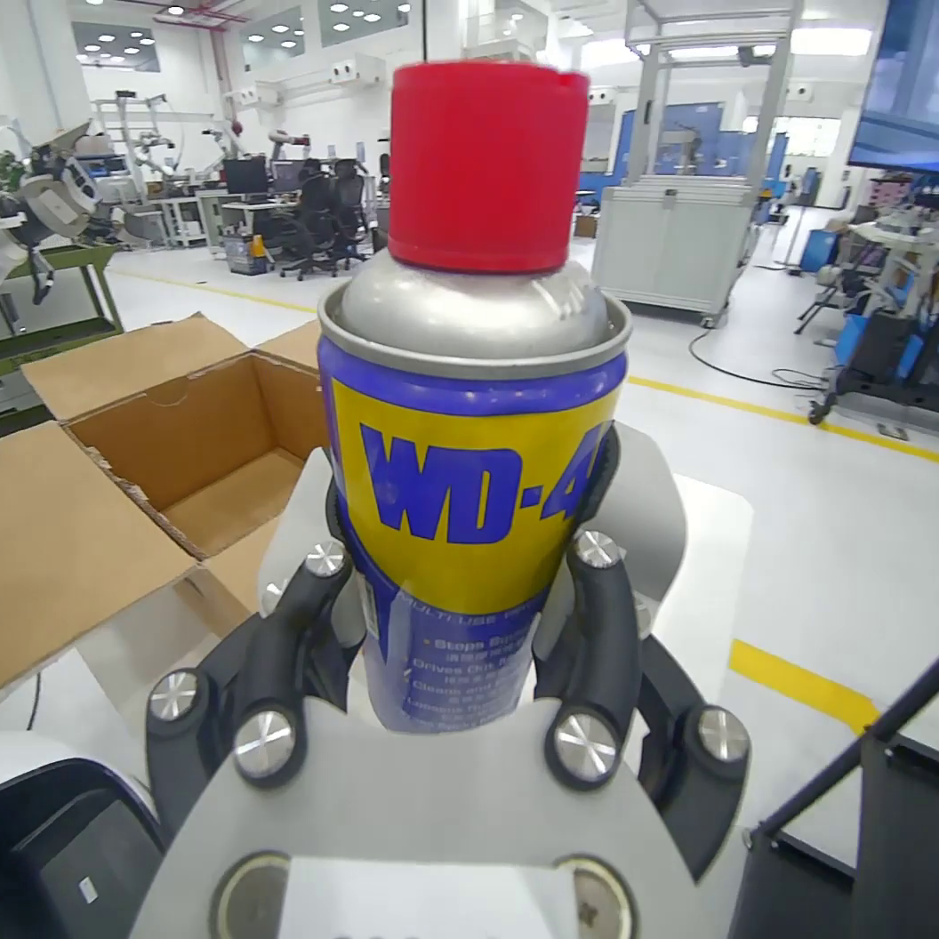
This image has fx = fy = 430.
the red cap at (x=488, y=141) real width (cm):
3.1
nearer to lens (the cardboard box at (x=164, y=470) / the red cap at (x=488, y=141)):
red cap
